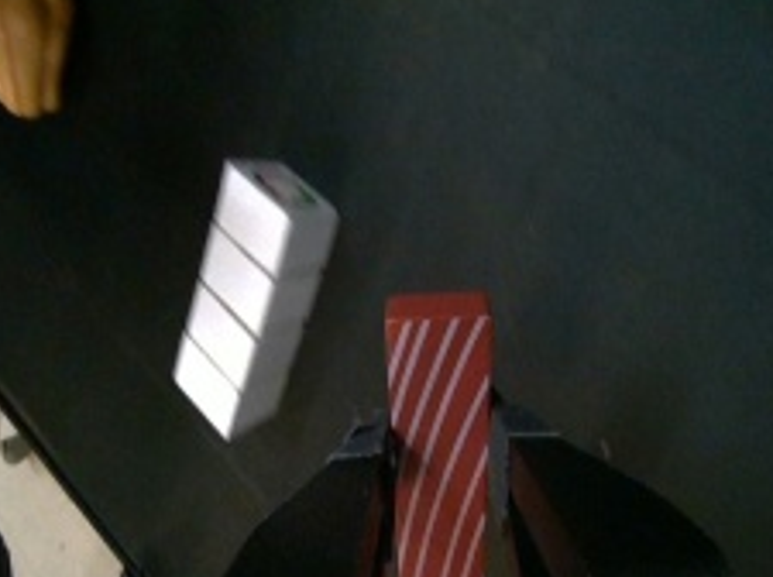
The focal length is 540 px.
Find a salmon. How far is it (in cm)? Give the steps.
Pixel: (438, 444)
Edge pixels: (403, 451), (486, 451)
Apparent span = 486 - 403 = 83 px
True span ~ 1.9 cm
Depth = focal length * true span / apparent span = 540 * 1.9 / 83 = 12.4 cm
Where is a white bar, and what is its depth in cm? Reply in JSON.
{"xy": [255, 290], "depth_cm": 24.7}
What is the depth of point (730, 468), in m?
0.191
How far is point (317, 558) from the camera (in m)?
0.082
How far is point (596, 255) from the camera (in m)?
0.204
